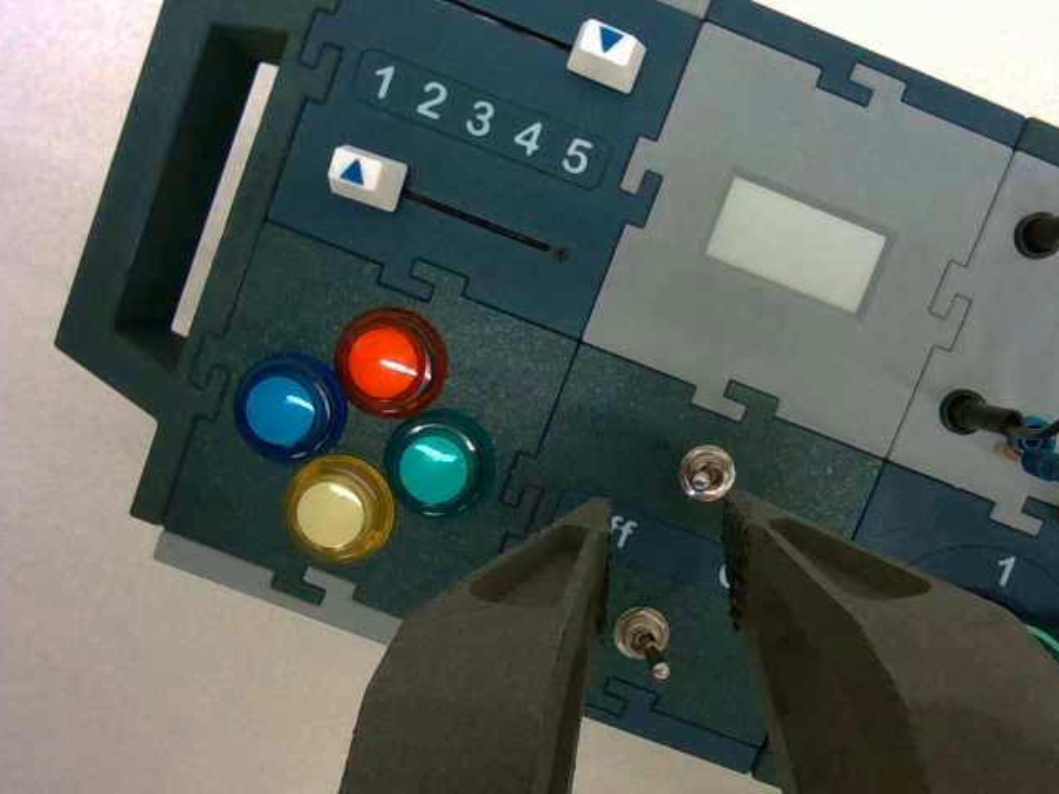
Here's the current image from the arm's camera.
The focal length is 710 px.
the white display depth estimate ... 8 inches
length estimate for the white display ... 2 inches
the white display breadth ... 1 inch
